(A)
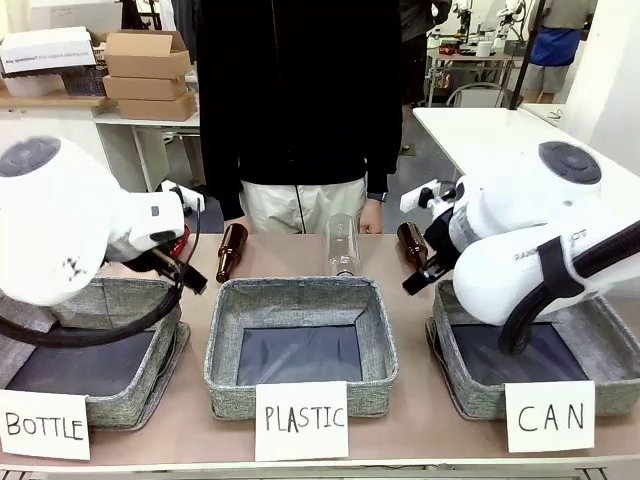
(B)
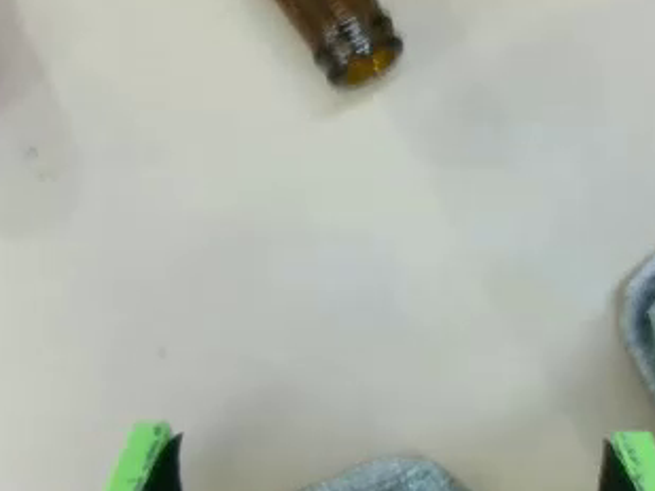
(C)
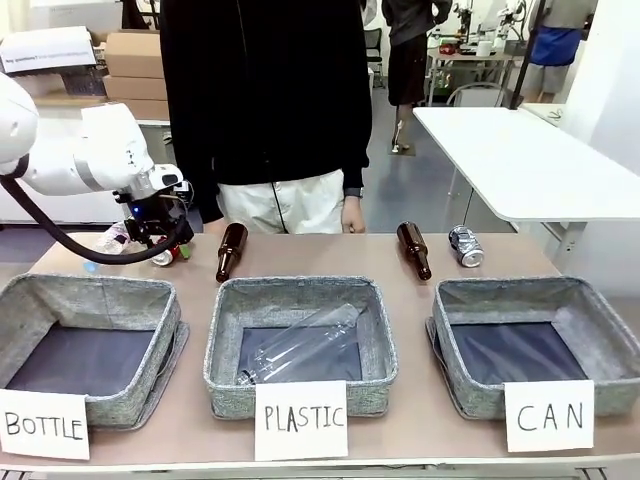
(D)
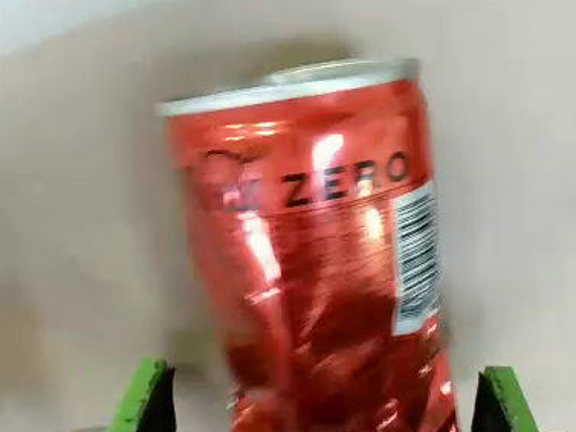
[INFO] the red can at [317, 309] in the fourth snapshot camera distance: 10.6 cm.
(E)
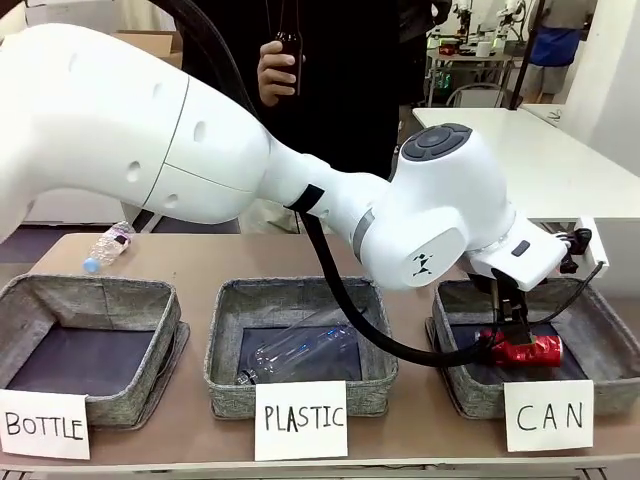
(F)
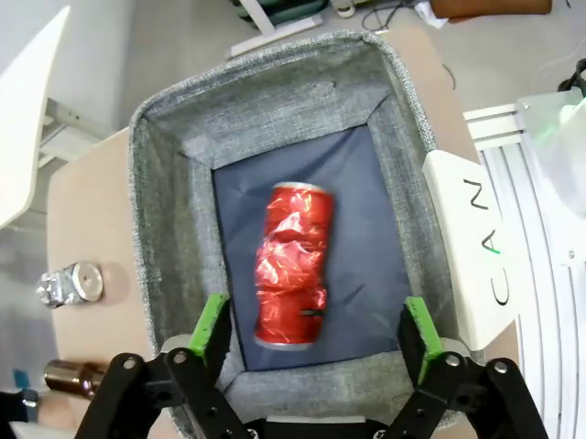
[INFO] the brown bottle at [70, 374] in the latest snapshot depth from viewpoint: 32.6 cm.
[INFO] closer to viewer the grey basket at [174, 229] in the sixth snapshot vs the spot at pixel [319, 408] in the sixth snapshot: The spot at pixel [319, 408] in the sixth snapshot.
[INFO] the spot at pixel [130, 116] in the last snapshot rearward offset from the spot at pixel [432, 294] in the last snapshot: 137.5 cm.
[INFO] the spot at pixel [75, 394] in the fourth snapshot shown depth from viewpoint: 15.5 cm.
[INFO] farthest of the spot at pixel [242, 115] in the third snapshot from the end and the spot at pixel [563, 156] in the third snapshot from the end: The spot at pixel [563, 156] in the third snapshot from the end.
